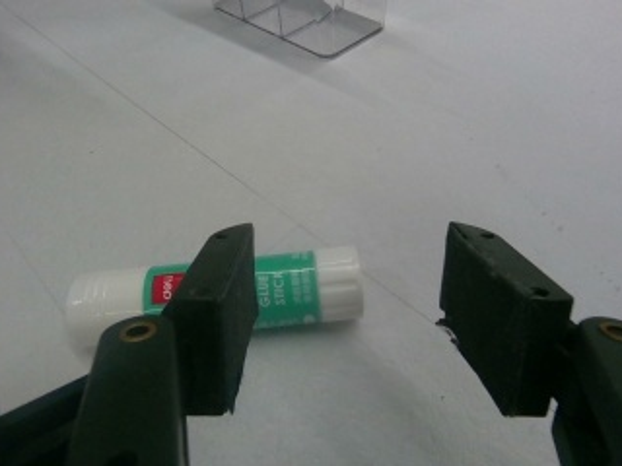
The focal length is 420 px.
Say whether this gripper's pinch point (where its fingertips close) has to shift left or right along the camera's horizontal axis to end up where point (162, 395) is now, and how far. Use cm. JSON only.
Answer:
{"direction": "left", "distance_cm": 2.9}

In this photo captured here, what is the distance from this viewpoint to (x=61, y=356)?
15.1 cm

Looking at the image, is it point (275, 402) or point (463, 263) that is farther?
point (275, 402)

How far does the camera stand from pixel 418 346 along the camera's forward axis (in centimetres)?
14.6

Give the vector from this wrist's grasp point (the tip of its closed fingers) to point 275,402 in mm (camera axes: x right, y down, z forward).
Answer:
(-21, 49, 24)

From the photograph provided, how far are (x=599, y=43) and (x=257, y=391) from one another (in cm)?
28.5

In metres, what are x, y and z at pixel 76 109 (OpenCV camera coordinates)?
(-0.138, -0.073, 0.248)

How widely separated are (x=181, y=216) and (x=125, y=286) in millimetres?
57

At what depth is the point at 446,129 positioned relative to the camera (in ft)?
0.709

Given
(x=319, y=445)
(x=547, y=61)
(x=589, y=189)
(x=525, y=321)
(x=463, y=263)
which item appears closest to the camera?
(x=525, y=321)

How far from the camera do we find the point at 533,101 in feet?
0.742

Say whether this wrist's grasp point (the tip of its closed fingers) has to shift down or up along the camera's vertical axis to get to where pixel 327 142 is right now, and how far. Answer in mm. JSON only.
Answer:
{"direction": "up", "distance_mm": 52}

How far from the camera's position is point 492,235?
9.0 cm

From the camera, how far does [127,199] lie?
0.653 ft

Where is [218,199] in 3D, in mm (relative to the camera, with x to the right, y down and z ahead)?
(-42, -16, 195)

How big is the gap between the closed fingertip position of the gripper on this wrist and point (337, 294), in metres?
0.028

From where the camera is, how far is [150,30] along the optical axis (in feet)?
1.004

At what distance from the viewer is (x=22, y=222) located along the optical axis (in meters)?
0.194

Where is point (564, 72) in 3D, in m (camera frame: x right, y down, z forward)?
(0.146, -0.093, 0.241)

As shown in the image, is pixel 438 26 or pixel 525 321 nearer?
pixel 525 321

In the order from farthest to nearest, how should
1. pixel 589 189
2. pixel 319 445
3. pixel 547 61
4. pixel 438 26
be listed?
pixel 438 26
pixel 547 61
pixel 589 189
pixel 319 445

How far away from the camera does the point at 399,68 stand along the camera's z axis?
0.830 feet

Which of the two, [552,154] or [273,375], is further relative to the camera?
[552,154]

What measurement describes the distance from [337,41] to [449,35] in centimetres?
7.4

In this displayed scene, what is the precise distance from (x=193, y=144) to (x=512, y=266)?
182 millimetres

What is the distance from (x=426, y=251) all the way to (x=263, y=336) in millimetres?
73
